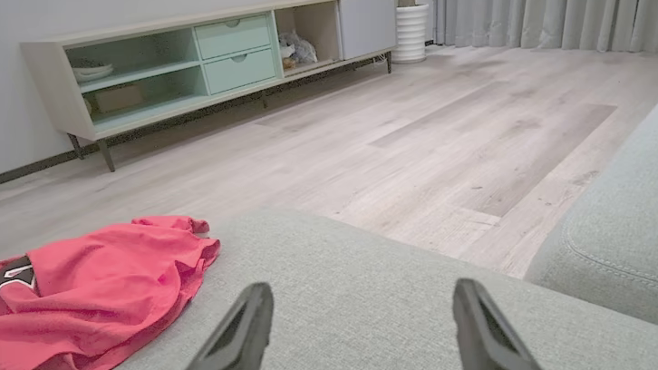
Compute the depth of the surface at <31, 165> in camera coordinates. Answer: 205.8 centimetres
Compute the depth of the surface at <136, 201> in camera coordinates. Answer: 164.5 centimetres
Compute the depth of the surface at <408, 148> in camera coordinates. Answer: 180.2 centimetres
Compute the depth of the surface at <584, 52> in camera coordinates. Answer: 316.6 centimetres
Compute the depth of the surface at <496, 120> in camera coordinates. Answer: 200.0 centimetres
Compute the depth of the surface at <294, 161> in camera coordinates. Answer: 181.1 centimetres
